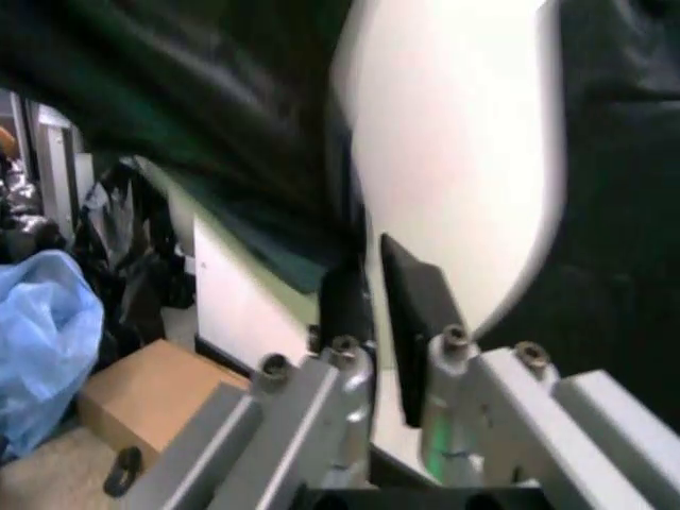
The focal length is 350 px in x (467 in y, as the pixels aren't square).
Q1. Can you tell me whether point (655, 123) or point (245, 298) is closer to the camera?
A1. Point (655, 123).

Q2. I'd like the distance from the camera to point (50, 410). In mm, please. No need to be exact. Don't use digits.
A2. Five hundred seventy-five millimetres.

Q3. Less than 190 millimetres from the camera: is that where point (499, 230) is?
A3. No.

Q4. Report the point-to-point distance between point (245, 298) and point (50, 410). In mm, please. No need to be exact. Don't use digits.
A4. Three hundred forty-nine millimetres.

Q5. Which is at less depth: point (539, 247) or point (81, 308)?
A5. Point (539, 247).

